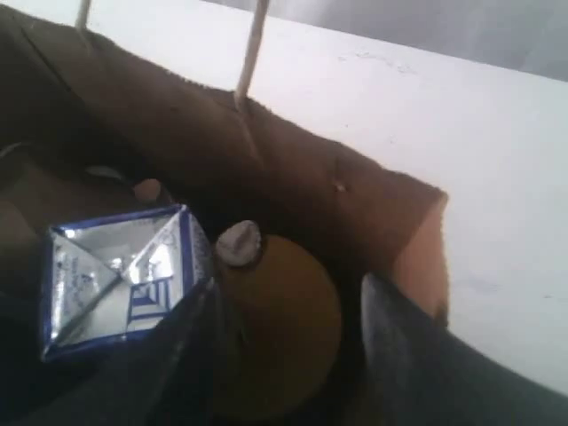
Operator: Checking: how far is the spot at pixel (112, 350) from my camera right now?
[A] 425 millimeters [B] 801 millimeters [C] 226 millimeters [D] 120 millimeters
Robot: D
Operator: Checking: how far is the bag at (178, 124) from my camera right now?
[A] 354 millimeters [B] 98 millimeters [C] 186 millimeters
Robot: C
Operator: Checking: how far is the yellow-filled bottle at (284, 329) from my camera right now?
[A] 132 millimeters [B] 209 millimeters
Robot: B
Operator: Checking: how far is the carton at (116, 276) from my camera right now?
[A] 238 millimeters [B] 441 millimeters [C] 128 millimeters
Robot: C
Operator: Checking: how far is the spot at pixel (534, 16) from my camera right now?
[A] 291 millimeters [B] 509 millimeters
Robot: B
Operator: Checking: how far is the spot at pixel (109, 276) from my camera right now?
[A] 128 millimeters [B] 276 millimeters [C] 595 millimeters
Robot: A
